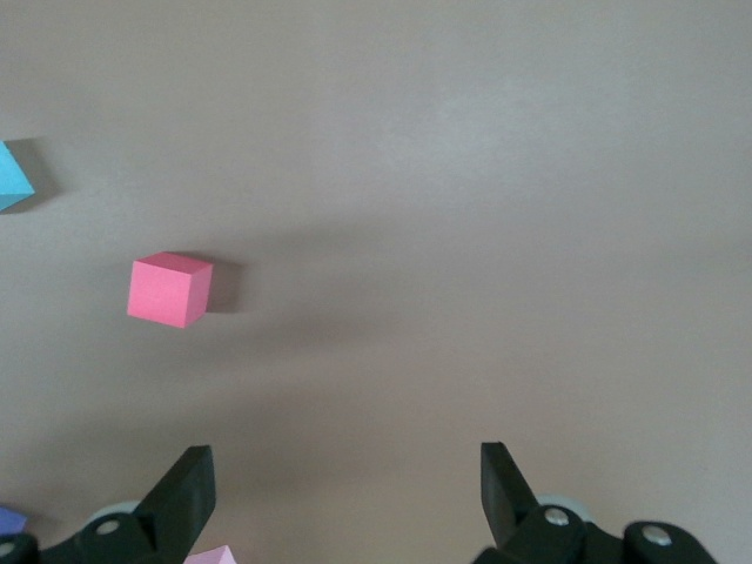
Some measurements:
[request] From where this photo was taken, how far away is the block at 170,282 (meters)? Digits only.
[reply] 0.461
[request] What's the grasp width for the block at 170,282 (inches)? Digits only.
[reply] 3.1
